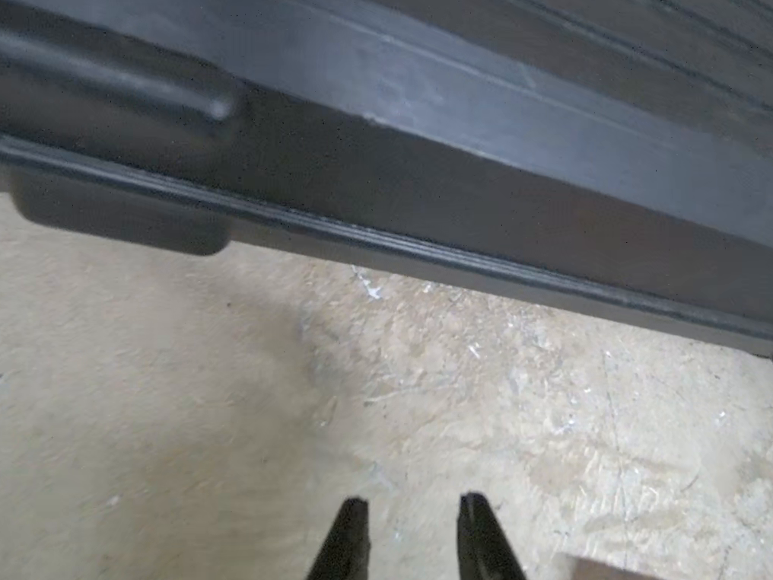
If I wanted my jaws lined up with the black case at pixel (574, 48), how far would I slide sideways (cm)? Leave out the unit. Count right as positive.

2.9

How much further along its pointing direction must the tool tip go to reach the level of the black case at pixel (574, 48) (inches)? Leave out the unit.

1.5

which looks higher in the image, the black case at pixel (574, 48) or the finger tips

the black case at pixel (574, 48)

